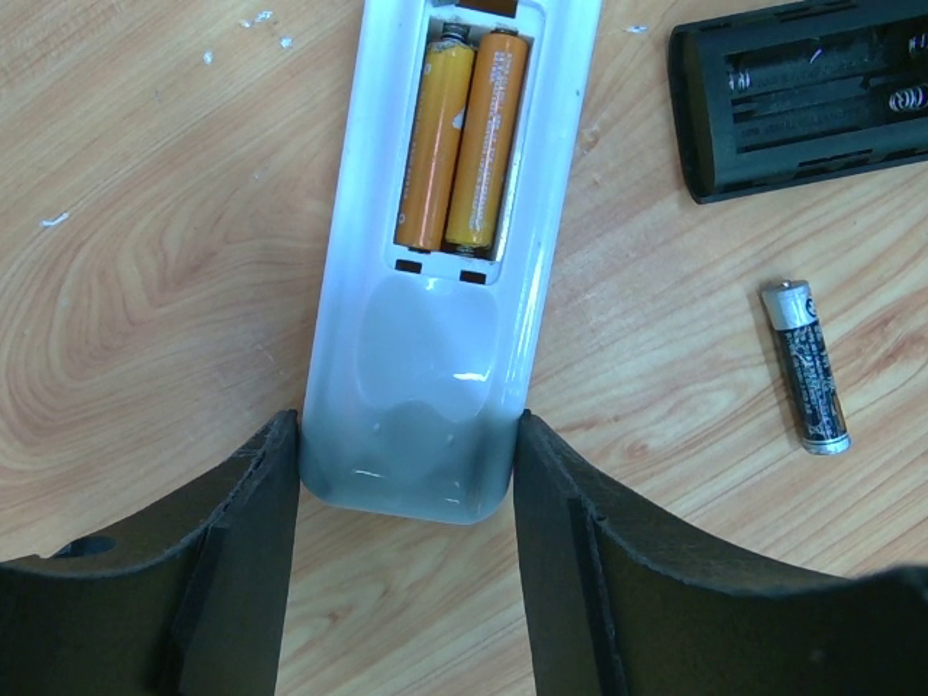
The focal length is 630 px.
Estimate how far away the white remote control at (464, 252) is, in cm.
13.4
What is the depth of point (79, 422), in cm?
15.1
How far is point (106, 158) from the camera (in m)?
0.14
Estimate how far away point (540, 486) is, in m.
0.12
